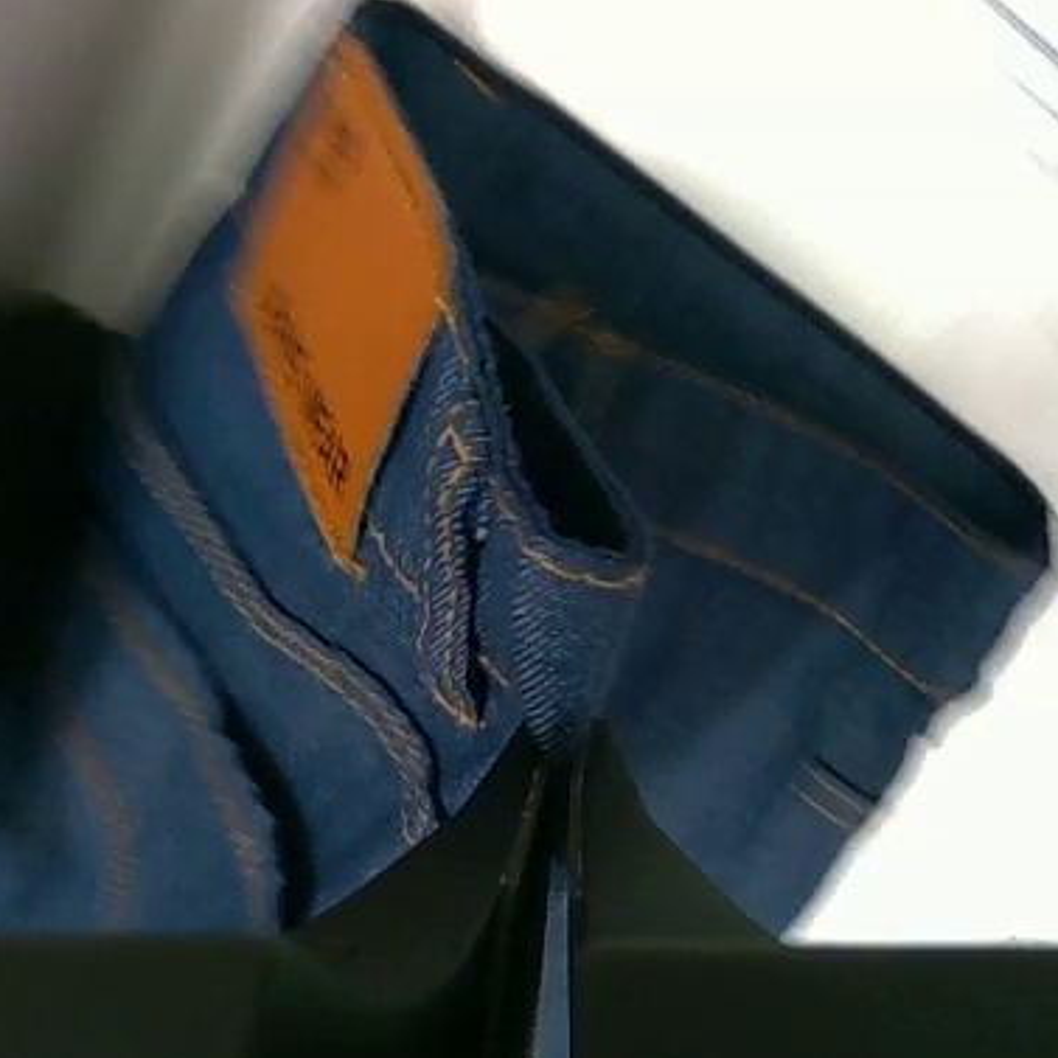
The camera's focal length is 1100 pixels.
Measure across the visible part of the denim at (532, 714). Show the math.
Physical span ≈ 21.9 cm
Endpoints: (107, 432), (808, 898)
Span in the image = √((808 − 107)² + (898 − 432)²) = 842 px
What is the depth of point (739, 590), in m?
0.265
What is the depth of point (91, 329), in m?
0.274
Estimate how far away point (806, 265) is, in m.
0.238
